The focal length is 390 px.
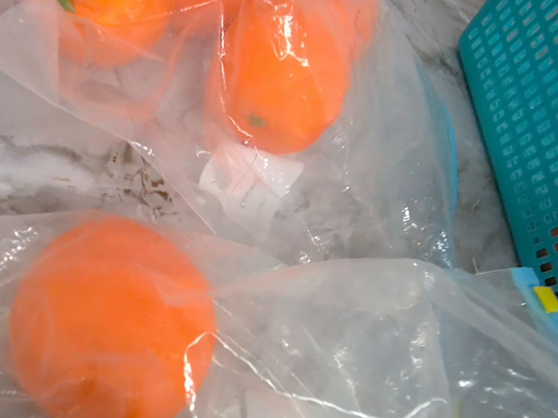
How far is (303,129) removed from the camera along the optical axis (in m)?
0.195

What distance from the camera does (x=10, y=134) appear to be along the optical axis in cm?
15.9

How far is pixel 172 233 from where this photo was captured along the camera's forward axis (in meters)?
0.187

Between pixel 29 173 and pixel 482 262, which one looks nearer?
pixel 29 173

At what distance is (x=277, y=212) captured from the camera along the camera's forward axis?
0.755ft

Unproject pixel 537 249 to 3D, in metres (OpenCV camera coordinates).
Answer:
(0.183, 0.033, 0.349)

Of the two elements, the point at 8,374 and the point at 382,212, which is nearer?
the point at 8,374

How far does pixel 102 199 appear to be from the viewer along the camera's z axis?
17.3 centimetres

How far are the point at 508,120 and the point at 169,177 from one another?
0.303 meters

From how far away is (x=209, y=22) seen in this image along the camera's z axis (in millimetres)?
172

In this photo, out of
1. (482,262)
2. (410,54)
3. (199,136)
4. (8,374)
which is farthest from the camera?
(410,54)

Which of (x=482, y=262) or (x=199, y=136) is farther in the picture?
(x=482, y=262)

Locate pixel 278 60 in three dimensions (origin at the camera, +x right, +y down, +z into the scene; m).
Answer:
(-0.003, -0.056, 0.177)

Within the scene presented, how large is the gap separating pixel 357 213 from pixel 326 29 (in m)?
0.116

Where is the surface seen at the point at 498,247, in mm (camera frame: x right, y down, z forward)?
(163, 32, 358)

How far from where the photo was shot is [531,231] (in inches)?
14.00

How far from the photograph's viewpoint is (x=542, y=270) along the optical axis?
0.346m

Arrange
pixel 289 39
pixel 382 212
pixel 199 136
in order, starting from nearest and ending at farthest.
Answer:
pixel 289 39 → pixel 199 136 → pixel 382 212

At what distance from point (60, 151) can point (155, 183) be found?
0.048 m

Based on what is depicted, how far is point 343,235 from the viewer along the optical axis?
0.256 metres

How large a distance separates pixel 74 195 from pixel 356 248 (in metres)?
0.169

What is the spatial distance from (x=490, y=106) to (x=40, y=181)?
37.3 cm

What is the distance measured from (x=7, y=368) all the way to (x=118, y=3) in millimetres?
137
